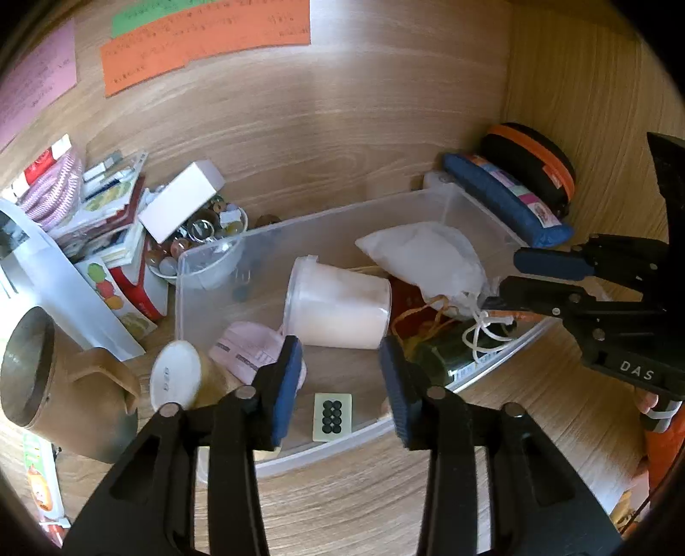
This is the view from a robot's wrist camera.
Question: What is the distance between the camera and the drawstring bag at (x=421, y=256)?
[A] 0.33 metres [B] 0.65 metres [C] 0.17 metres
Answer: C

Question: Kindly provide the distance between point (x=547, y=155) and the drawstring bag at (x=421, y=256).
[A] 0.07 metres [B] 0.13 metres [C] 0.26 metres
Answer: C

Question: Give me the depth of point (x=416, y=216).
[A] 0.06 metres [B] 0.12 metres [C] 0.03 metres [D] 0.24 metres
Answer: D

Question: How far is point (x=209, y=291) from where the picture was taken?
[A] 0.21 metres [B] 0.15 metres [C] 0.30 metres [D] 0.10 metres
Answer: A

